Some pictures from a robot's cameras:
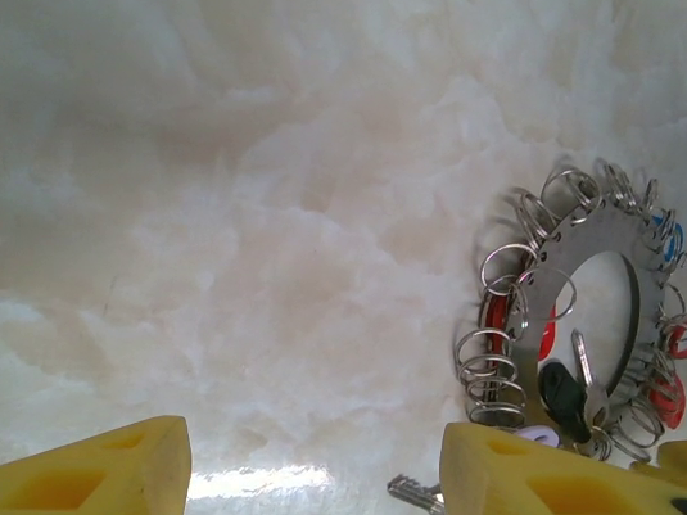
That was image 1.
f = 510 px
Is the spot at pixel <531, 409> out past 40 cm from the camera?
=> no
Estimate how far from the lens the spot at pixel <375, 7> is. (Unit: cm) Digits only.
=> 16.6
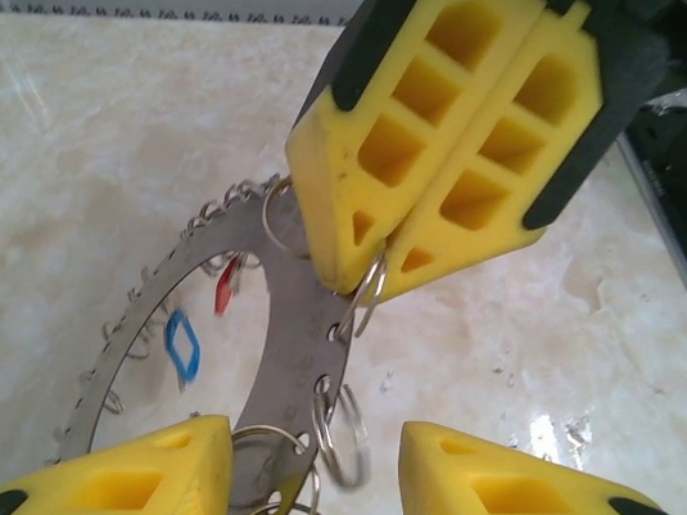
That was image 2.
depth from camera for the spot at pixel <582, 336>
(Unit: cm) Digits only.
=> 34.1
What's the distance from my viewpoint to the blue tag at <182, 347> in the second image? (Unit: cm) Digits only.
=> 31.8
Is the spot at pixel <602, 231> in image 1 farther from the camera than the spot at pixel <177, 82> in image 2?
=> no
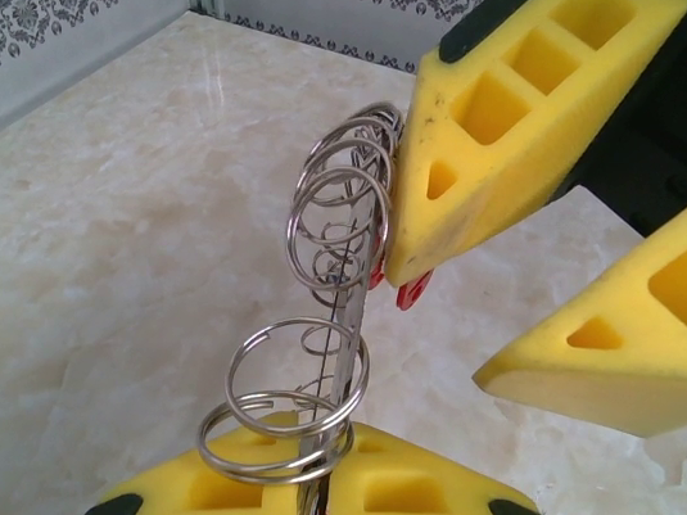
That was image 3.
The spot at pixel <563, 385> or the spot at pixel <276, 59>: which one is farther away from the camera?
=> spot at pixel <276, 59>
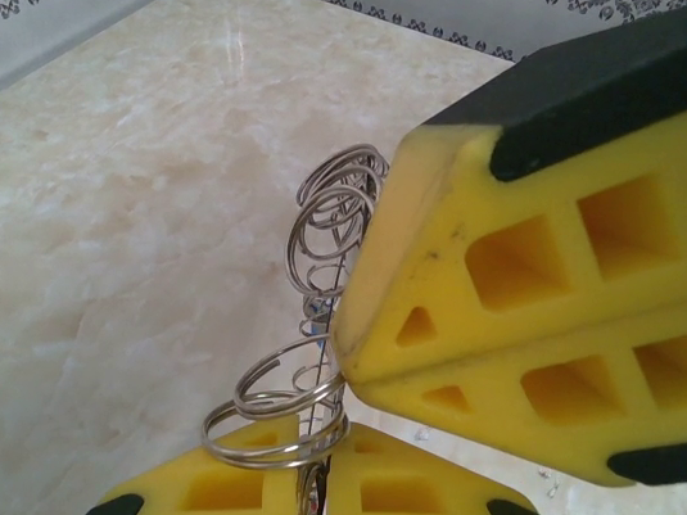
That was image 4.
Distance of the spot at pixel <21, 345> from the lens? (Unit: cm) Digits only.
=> 31.3
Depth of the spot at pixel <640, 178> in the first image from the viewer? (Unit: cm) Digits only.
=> 26.6
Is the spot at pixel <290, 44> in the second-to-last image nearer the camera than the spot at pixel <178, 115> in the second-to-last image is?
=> no
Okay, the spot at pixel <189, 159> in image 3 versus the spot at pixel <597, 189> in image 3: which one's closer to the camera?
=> spot at pixel <597, 189> in image 3
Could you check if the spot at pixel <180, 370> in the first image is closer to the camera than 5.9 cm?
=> no
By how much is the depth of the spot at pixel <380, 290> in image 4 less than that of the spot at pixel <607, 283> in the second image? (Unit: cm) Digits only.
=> 30.5
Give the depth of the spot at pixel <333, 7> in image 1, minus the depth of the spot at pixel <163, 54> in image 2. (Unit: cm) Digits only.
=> -37.5
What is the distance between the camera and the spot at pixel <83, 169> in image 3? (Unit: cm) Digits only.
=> 46.2
